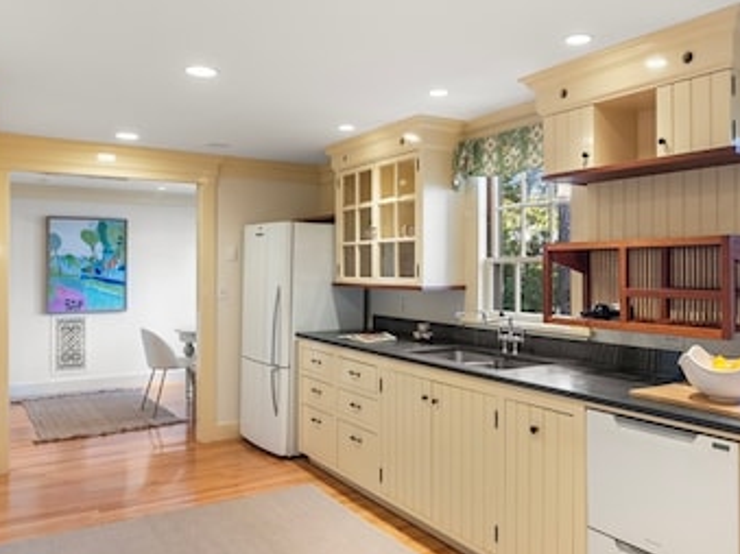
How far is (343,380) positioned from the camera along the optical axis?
4364 millimetres

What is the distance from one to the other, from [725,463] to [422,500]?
180 centimetres

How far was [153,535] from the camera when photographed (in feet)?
11.9

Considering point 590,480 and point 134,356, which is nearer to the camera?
point 590,480

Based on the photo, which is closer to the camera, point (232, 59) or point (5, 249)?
point (232, 59)

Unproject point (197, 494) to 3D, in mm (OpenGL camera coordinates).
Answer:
(-1051, -1347, -4296)

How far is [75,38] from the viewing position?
2.84 meters

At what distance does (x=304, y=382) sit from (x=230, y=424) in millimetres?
1080

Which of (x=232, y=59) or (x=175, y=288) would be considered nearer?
(x=232, y=59)

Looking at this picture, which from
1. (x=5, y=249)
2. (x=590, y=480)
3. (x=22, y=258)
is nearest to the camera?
(x=590, y=480)

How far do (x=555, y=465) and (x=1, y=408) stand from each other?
149 inches

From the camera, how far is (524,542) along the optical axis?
2837 millimetres

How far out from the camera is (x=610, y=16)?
2417 millimetres

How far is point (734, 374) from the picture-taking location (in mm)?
2209

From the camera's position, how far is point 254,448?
5.35 m

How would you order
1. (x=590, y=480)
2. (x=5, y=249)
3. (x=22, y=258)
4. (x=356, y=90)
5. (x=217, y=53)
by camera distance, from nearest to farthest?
(x=590, y=480) → (x=217, y=53) → (x=356, y=90) → (x=5, y=249) → (x=22, y=258)

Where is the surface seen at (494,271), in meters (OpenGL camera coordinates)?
(0.79, 0.03, -4.20)

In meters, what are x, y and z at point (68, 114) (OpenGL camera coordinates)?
(-1.76, 0.96, -4.21)

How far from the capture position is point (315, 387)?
474 centimetres

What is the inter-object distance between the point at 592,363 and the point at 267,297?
2.63 m

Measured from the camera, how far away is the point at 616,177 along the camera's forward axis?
10.0 feet

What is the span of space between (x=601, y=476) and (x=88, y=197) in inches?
271

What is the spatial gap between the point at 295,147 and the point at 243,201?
0.82 meters
